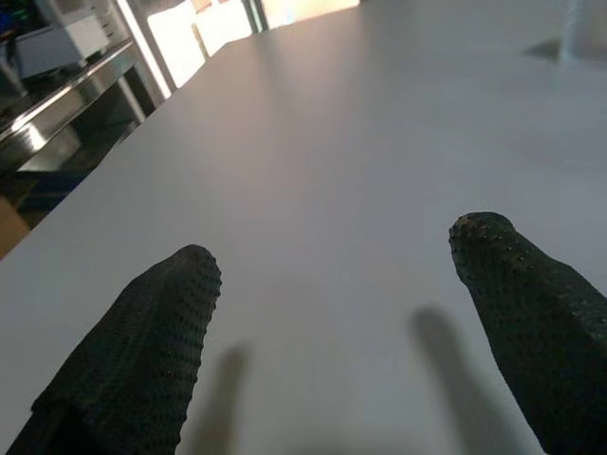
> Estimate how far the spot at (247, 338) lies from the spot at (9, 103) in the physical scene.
Straight line: 95.3cm.
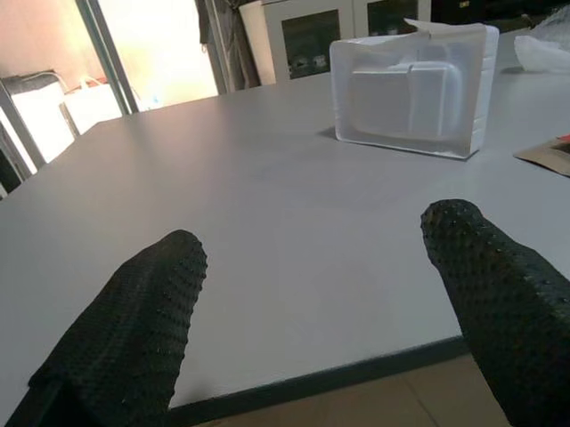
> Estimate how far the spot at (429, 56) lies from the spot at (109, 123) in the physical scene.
Straight line: 65.9cm.
